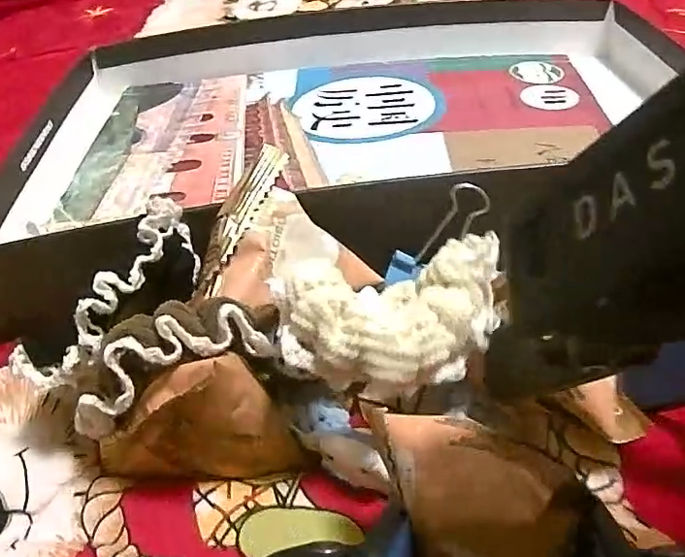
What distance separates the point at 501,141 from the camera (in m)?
0.323

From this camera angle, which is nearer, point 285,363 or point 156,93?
point 285,363

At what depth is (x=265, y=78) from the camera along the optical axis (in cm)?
40.4

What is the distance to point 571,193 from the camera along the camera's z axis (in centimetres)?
9.7

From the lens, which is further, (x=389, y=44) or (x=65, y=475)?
(x=389, y=44)

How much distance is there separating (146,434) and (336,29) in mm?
296

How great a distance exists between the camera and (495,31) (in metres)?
0.406

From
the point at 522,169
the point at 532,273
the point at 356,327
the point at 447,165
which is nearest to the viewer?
the point at 532,273

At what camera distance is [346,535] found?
172 millimetres

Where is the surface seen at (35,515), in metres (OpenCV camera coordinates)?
(-0.090, 0.064, 0.186)

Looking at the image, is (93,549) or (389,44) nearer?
(93,549)

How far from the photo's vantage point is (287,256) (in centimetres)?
20.6

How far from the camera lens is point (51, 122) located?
341mm

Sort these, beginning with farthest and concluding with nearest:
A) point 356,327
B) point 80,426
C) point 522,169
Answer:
point 522,169, point 80,426, point 356,327

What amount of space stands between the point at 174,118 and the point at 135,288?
214 mm

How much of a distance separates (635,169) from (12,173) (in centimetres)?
27.7

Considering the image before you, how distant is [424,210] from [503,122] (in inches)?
5.03

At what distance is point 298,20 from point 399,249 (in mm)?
224

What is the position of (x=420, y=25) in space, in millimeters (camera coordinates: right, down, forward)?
(41, -148, 405)

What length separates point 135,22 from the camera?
1.745 feet

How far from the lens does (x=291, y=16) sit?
404 millimetres

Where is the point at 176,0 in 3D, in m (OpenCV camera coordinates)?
(-0.147, -0.230, 0.565)

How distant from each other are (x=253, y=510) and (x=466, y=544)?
0.235 feet
